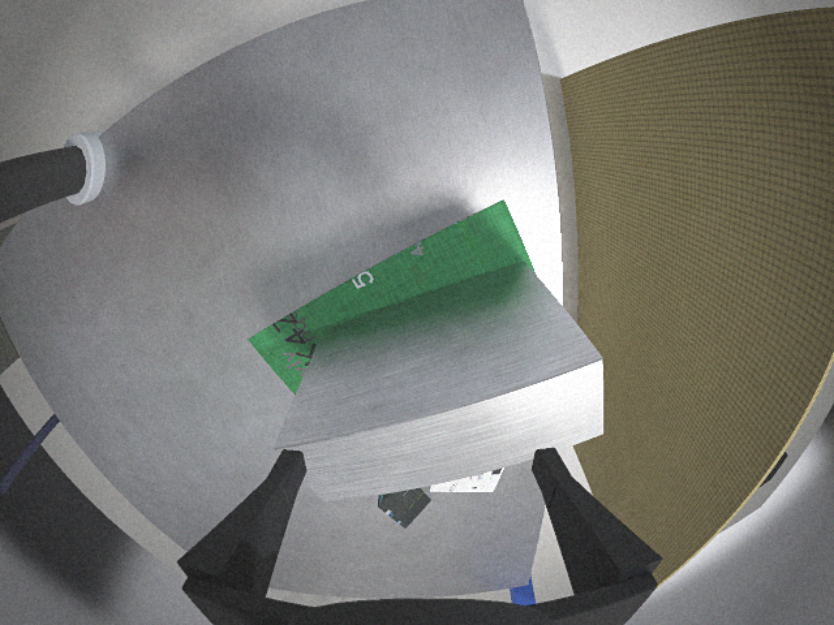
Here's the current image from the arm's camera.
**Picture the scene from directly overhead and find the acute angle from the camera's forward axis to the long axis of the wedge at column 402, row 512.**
approx. 28°

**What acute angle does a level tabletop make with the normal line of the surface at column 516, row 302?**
approx. 0°

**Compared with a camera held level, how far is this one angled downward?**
approx. 63°

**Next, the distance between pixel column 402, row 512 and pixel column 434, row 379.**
approx. 363 millimetres

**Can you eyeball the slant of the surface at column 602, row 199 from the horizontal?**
approx. 90°

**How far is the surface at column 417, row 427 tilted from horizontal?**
approx. 0°

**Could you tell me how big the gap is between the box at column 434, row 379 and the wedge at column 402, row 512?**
approx. 193 millimetres

